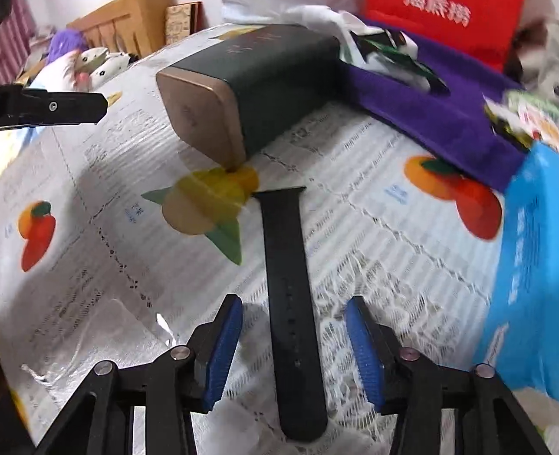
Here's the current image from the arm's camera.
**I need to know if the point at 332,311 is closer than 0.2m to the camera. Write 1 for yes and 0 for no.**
1

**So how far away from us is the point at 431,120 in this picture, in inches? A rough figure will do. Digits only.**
6

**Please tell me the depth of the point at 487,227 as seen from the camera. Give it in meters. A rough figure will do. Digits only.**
0.14

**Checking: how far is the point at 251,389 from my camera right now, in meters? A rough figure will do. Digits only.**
0.10

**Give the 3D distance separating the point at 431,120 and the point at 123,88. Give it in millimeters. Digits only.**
358

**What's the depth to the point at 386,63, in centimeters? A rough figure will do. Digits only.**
20

